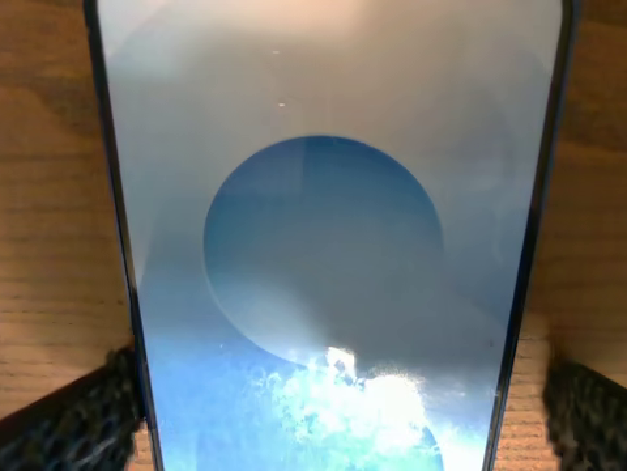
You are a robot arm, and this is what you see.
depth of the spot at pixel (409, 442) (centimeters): 9.0
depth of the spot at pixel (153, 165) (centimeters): 7.5
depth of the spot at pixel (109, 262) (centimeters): 9.1
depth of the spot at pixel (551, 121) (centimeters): 6.7
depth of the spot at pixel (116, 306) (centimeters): 9.4
